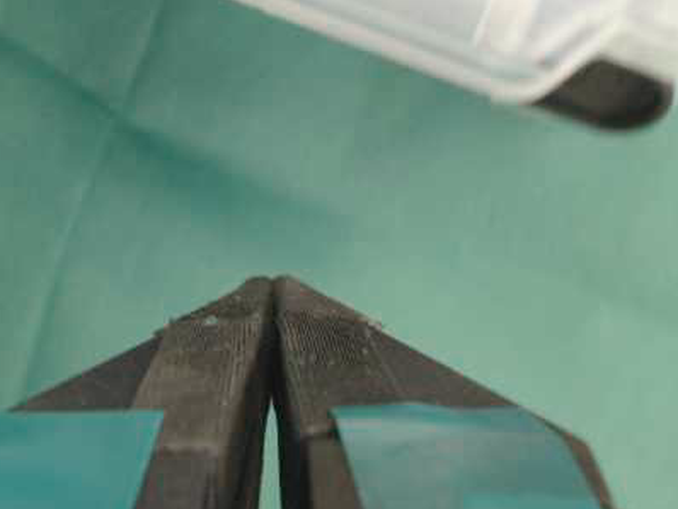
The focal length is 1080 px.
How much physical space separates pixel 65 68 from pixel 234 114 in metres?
0.051

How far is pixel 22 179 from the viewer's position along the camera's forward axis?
1.020ft

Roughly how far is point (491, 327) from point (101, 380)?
234 mm

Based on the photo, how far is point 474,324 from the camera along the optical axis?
1.058 ft

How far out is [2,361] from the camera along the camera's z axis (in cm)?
31.4

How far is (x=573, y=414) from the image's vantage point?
1.070ft

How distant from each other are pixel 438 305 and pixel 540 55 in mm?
166

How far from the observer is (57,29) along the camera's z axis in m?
0.309

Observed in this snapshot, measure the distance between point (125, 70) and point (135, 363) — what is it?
0.724ft

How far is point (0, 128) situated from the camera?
0.310 meters

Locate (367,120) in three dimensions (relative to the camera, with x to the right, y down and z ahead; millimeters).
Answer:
(8, -39, 317)

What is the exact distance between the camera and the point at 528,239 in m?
0.322

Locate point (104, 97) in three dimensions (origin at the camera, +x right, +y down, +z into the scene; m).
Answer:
(-0.068, -0.046, 0.311)

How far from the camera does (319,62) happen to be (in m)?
0.315

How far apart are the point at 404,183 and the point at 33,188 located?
108 millimetres

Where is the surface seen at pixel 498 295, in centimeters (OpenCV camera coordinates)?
(4.7, 1.2, 32.3)

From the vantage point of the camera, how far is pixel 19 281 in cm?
31.3

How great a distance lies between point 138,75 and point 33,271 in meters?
0.065
